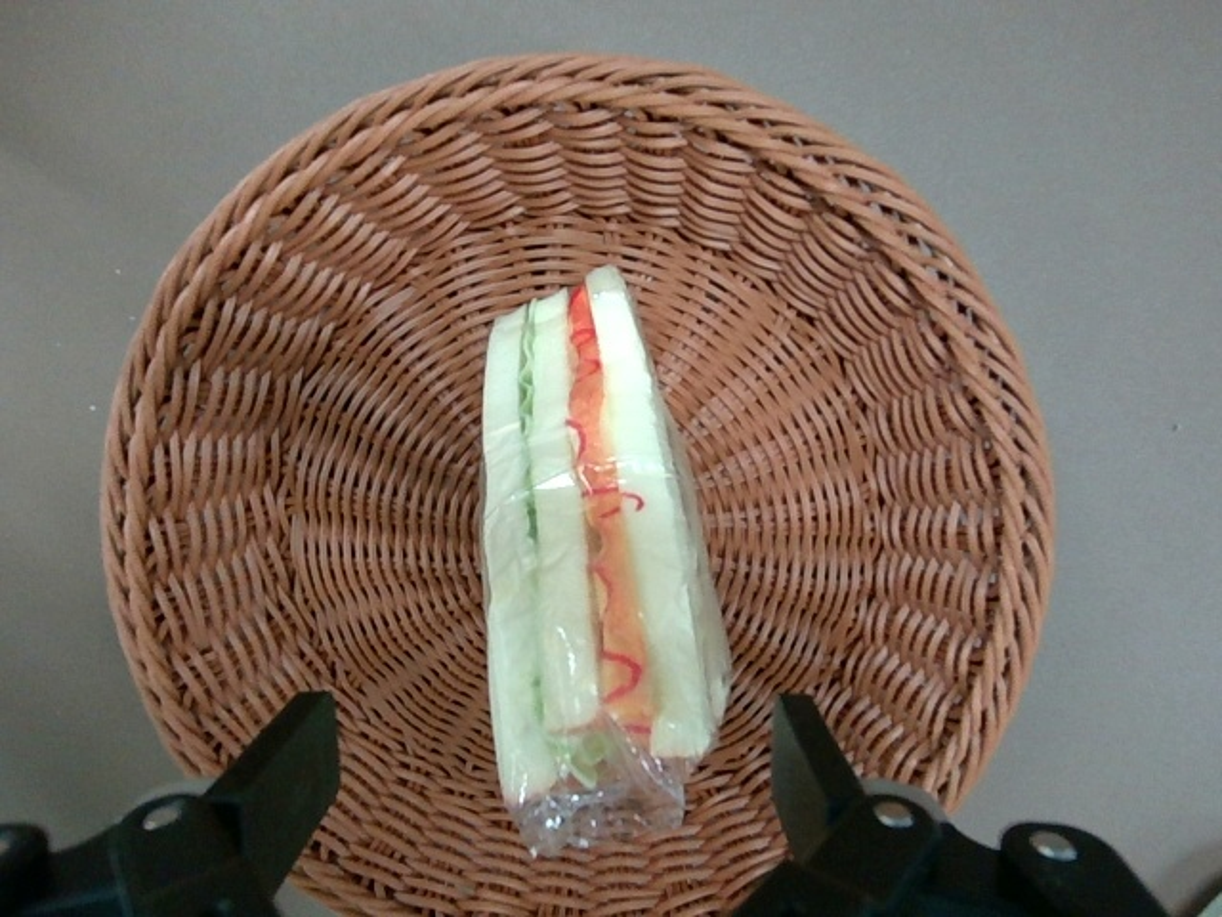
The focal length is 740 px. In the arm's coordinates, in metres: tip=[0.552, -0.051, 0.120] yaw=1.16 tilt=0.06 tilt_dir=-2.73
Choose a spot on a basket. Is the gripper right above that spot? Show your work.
Basket: at (291, 478)
Going straight down, the gripper lands at: (561, 705)
Offset right in the image: about -0.110 m
Offset up in the image: about 0.035 m
Image right, in the arm's axes = (cos(yaw), sin(yaw)) = (cos(1.16), sin(1.16)) = (0.399, 0.917)
Image up, in the arm's axes = (-sin(yaw), cos(yaw)) = (-0.917, 0.399)
Move = offset right * image right + offset up * image up = -0.110 * (0.399, 0.917) + 0.035 * (-0.917, 0.399) = (-0.076, -0.087) m
Goal = tip + move = (0.552, -0.051) + (-0.076, -0.087) = (0.476, -0.138) m
Distance to move = sqrt((-0.076)^2 + (-0.087)^2) = 0.116 m
Lined up (within 0.02 m)? 0.116 >= 0.02, so no
